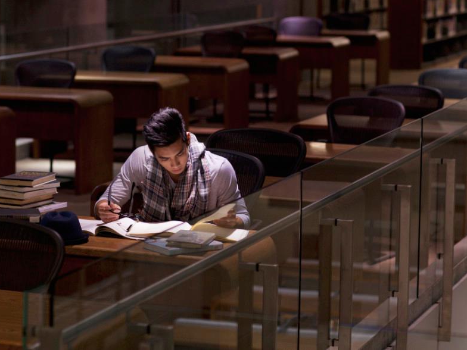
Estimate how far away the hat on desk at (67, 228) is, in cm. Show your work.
Endpoints: (49, 212), (86, 242)
Real size ~ 18.3 cm
Apparent size = sqrt((86 - 49)**2 + (242 - 212)**2) = 48 px
Focal length ~ 990 px
Depth = focal length * real size / apparent size = 990 * 18.3 / 48 = 377.4 cm
